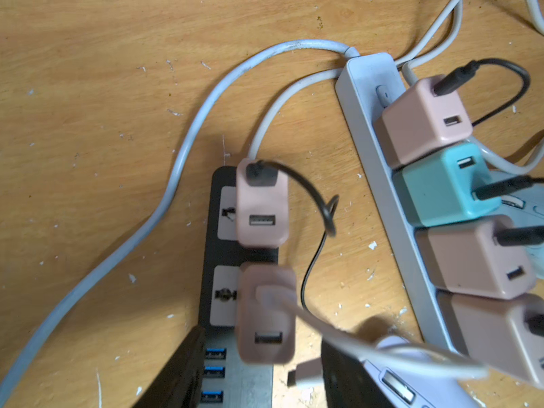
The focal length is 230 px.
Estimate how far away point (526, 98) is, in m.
0.235
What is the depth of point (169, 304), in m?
0.167
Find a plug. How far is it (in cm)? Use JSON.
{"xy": [423, 122], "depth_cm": 13.9}
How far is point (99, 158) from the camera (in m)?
0.179
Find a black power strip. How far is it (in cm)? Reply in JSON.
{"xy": [237, 384], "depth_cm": 13.6}
